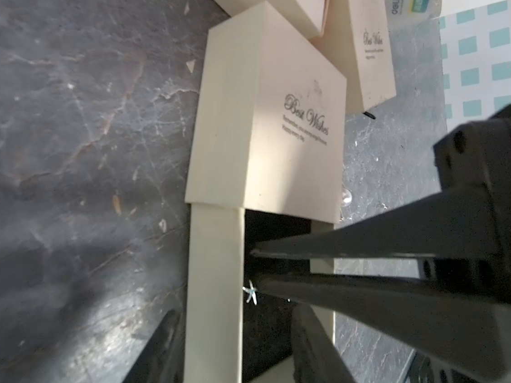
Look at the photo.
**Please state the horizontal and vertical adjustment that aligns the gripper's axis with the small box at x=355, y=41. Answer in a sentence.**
Shift 74 mm to the right and 62 mm up.

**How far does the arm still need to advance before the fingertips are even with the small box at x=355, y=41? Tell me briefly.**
Approx. 137 mm.

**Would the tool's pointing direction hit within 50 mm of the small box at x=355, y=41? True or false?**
false

